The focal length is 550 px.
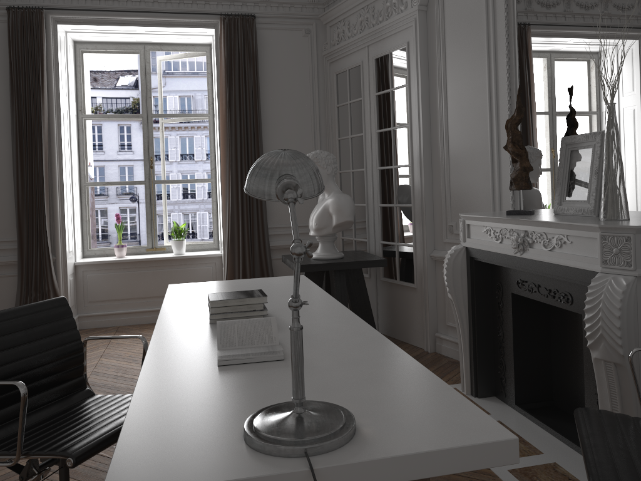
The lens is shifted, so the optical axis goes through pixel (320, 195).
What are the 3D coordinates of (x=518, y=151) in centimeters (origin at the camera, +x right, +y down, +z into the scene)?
(114, -25, 317)

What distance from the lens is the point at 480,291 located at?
3424mm

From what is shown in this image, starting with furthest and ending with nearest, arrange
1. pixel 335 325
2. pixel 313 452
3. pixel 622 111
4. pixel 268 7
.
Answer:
1. pixel 268 7
2. pixel 622 111
3. pixel 335 325
4. pixel 313 452

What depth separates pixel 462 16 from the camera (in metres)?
4.06

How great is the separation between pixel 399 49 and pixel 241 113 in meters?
1.78

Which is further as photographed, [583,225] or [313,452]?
[583,225]

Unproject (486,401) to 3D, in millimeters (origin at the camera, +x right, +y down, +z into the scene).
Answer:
(1008, 1254, 3367)

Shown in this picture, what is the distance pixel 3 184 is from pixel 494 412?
465 centimetres

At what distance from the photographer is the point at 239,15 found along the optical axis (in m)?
5.56

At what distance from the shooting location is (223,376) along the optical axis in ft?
5.74

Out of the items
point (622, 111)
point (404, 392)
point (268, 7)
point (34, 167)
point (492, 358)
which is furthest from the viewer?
point (268, 7)

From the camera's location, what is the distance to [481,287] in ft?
11.2

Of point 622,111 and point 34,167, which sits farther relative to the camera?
point 34,167

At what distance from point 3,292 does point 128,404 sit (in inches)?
151

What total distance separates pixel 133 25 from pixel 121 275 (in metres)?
2.53

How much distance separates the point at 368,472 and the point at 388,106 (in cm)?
393

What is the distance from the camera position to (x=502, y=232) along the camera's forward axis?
3.07 metres

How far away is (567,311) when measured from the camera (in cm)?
312

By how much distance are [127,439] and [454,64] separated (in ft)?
11.7

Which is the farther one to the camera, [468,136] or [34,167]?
[34,167]

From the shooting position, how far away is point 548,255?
266 centimetres

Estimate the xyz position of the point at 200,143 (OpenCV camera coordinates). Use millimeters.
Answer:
(-1957, -846, 9033)

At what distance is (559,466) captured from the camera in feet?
8.42
